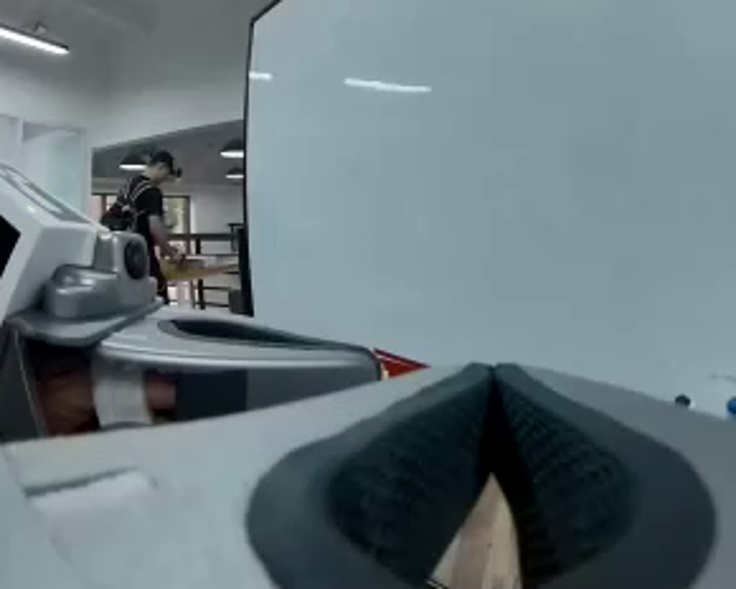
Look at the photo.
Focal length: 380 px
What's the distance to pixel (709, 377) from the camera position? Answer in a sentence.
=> It's roughly 12.5 inches from the lens.
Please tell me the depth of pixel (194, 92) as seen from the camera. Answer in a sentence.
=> It's 139.9 inches away.
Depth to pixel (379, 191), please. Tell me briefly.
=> 24.8 inches.
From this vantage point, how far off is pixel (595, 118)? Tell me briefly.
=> 13.5 inches.
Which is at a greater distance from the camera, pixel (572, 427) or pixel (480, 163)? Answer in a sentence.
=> My answer is pixel (480, 163).
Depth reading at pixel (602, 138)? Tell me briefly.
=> Estimated at 13.5 inches.
